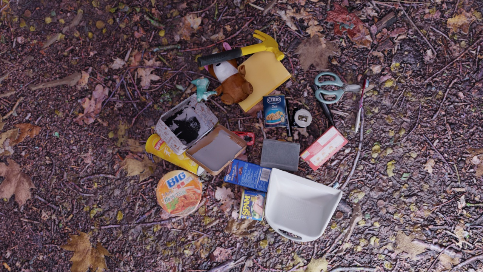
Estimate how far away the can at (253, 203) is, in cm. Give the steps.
Edges: (254, 190), (251, 219)
Real span across the line of sight ~ 10.0 cm
Span in the image = sqrt((254 - 251)**2 + (219 - 190)**2) = 29 px
Focal length ~ 350 px
Distance from the camera = focal length * real span / span in the image = 350 * 10.0 / 29 = 120.7 cm
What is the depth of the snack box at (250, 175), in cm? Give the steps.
Edges: (226, 170), (268, 181)
Real span across the line of sight ~ 15.1 cm
Span in the image = sqrt((268 - 226)**2 + (181 - 170)**2) = 43 px
Distance from the camera = focal length * real span / span in the image = 350 * 15.1 / 43 = 122.9 cm
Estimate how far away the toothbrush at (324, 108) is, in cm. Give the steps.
Edges: (313, 84), (334, 126)
Real span across the line of sight ~ 16.4 cm
Span in the image = sqrt((334 - 313)**2 + (126 - 84)**2) = 47 px
Distance from the camera = focal length * real span / span in the image = 350 * 16.4 / 47 = 122.1 cm
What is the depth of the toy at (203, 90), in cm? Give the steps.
Edges: (199, 78), (206, 100)
Real span across the line of sight ~ 7.8 cm
Span in the image = sqrt((206 - 199)**2 + (100 - 78)**2) = 23 px
Distance from the camera = focal length * real span / span in the image = 350 * 7.8 / 23 = 118.7 cm
